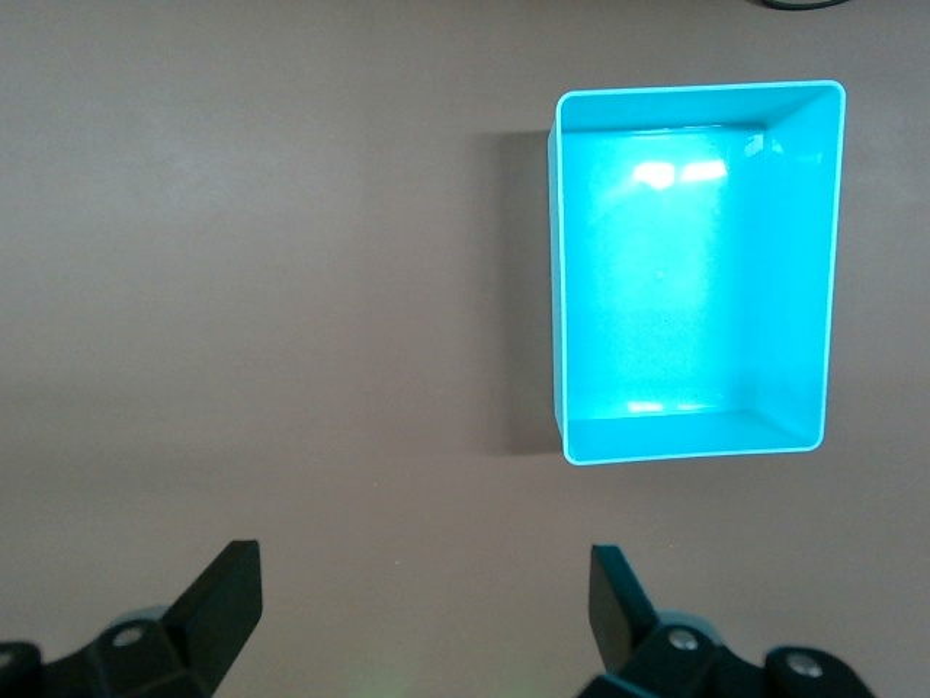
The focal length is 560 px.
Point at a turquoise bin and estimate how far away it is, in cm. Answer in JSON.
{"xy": [695, 195], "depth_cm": 57.8}
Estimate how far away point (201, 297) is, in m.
0.580
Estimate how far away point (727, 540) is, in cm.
64.5
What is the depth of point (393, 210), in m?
0.571
